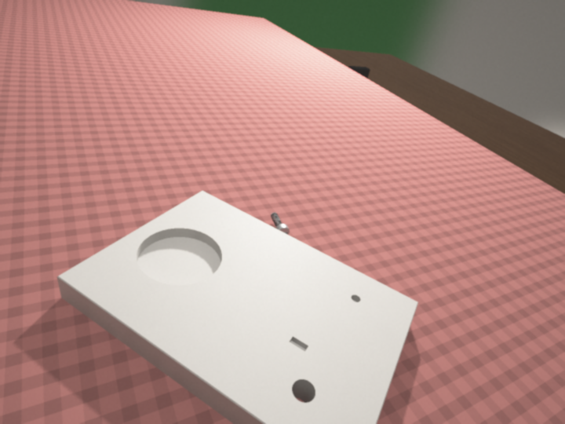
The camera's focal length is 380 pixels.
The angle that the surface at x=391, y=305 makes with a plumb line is 90 degrees.
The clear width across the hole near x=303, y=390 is 0.011 m.
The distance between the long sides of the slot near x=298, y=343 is 0.004 m.
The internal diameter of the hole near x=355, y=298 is 0.006 m.
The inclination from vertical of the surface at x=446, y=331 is 90 degrees.
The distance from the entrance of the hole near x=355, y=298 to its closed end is 0.005 m.
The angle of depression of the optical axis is 35 degrees.
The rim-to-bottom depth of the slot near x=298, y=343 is 0.004 m.
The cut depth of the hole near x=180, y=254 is 0.008 m.
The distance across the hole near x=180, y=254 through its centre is 0.051 m.
